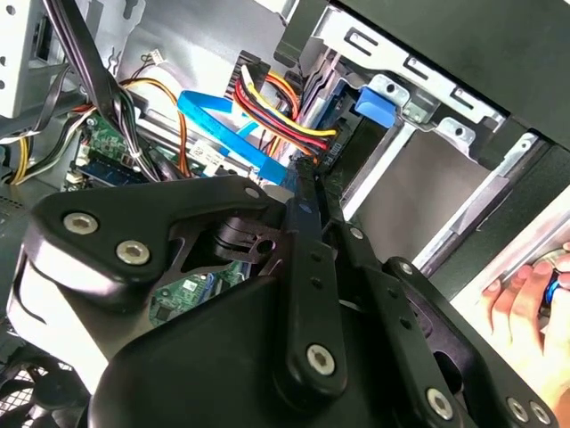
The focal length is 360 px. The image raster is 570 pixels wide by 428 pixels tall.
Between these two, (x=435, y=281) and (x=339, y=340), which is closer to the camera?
(x=339, y=340)

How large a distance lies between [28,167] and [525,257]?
19.36 inches

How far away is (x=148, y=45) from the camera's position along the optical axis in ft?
0.926

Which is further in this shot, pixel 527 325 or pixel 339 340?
pixel 527 325

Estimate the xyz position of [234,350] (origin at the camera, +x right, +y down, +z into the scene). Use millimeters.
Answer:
(-9, 26, 66)

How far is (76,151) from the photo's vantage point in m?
0.306

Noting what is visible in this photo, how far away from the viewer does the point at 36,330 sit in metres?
0.073

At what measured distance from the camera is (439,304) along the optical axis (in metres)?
0.105

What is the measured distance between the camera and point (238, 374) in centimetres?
6.2

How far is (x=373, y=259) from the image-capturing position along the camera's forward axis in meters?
0.114

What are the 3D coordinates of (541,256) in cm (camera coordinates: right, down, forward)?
(27.0, 4.6, 36.5)

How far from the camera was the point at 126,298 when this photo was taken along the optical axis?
0.066 meters

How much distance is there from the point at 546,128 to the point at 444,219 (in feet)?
0.242

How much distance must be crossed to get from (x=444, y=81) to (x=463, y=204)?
57mm

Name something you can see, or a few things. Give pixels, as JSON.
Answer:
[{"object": "flat blue wire", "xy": [230, 132]}]

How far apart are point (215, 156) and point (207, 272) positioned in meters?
0.170

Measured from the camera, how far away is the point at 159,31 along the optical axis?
27.8 centimetres

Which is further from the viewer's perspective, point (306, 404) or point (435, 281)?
point (435, 281)
